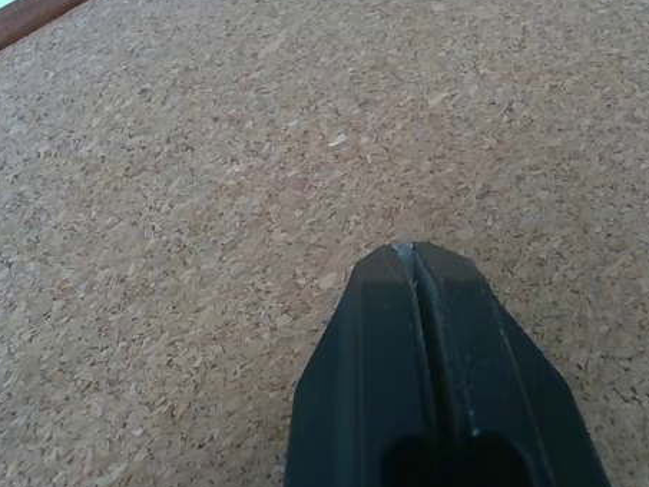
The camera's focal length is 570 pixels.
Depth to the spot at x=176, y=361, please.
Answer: approximately 10.4cm
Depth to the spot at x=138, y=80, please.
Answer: approximately 14.9cm
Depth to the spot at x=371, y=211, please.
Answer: approximately 11.4cm
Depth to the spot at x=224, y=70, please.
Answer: approximately 14.6cm
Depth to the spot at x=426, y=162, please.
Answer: approximately 11.9cm
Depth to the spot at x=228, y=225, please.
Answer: approximately 11.9cm
